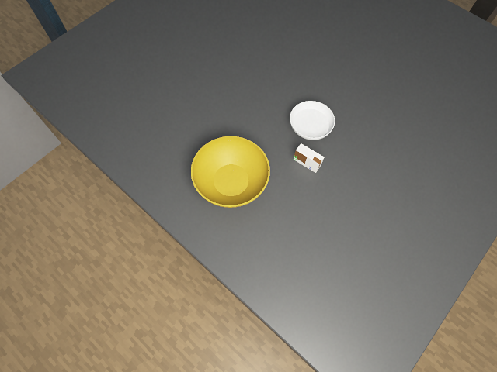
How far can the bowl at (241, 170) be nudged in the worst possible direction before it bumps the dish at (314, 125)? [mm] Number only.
106

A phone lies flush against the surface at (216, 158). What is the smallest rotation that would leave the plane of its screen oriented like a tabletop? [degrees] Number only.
41

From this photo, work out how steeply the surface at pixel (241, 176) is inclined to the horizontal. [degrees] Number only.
0

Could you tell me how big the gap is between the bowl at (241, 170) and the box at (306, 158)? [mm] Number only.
68

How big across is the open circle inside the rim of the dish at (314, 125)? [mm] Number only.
99

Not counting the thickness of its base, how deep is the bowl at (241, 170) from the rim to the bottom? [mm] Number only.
48

